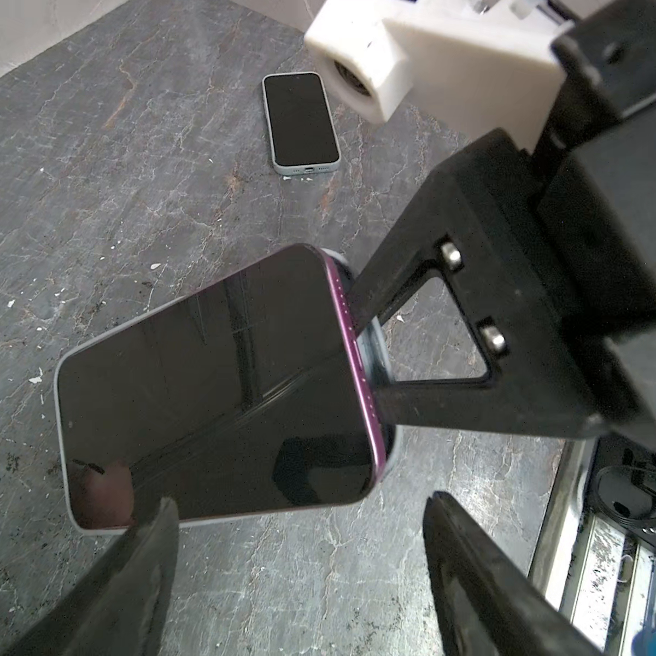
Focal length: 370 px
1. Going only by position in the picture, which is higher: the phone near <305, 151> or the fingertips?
The phone near <305, 151> is higher in the picture.
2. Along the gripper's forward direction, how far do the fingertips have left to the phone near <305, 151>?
Close to 36.8 centimeters.
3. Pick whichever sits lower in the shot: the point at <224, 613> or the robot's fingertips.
In the shot, the point at <224, 613> appears lower than the robot's fingertips.
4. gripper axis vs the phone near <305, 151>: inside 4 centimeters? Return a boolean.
false
